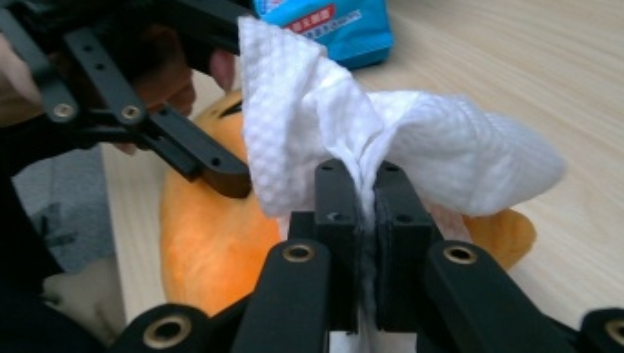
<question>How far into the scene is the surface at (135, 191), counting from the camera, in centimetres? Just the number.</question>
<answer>29.6</answer>
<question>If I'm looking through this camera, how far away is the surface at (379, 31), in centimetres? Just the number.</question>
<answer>30.9</answer>
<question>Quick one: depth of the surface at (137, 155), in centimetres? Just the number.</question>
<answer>32.7</answer>
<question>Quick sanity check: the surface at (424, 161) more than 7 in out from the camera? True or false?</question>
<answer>False.</answer>
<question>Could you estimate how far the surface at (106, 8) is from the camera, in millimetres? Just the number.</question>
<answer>161</answer>
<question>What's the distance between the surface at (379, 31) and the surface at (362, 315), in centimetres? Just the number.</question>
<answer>27.1</answer>
